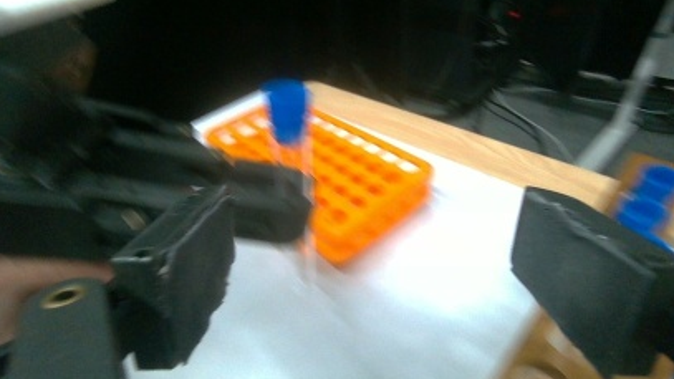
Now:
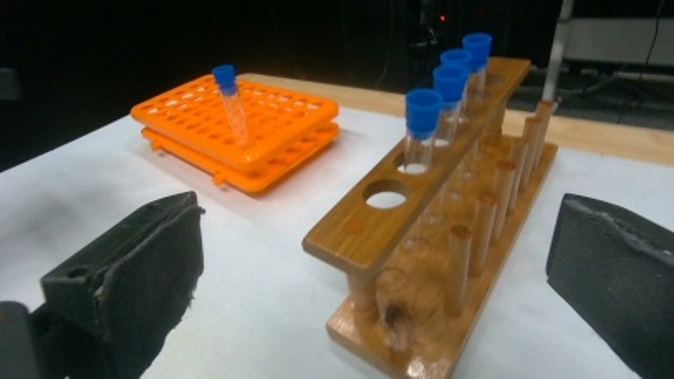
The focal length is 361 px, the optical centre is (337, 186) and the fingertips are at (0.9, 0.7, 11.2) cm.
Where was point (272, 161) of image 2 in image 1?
[364, 231]
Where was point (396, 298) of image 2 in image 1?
out of view
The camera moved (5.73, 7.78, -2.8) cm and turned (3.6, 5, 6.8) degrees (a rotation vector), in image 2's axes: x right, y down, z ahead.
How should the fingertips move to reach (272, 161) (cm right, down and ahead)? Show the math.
In image 1: (364, 231)
Lens distortion: small
Corrected for the turn = (364, 231) rotated by (-3.6, -5, -6.8) degrees = (339, 252)
Shift in y = 252 - 161 = 91 px
Pixels from centre = 252 - 186 = 66 px
Depth = (focal length × move down - pixels from centre × move ahead) / shift = (361 × 7.78 - 66 × (-2.8)) / 91 = (2808.58 - (-184.8)) / 91 = 2993.38 / 91 = 32.9 cm
Right of the camera = (x - centre x) × depth / focal length = (272 - 337) × 32.9 / 361 = -5.9 cm
Down from the camera = (y - centre y) × depth / focal length = (161 - 186) × 32.9 / 361 = -2.3 cm
Offset = (right, down, depth) - fingertips = (-5.9, -2.3, 32.9) - (0.9, 0.7, 11.2) = (-6.8, -3.0, 21.7) cm
Between the fingers? no
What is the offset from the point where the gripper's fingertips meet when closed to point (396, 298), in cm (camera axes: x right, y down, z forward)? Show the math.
In image 1: out of view, so can't triangulate
Estimated depth ≈ 20.8 cm
Right of the camera = (x - centre x) × depth / focal length = (396 - 337) × 20.8 / 361 = 3.4 cm
Down from the camera = (y - centre y) × depth / focal length = (298 - 186) × 20.8 / 361 = 6.5 cm
Offset = (right, down, depth) - fingertips = (3.4, 6.5, 20.8) - (0.9, 0.7, 11.2) = (2.5, 5.8, 9.6) cm
Between the fingers? no
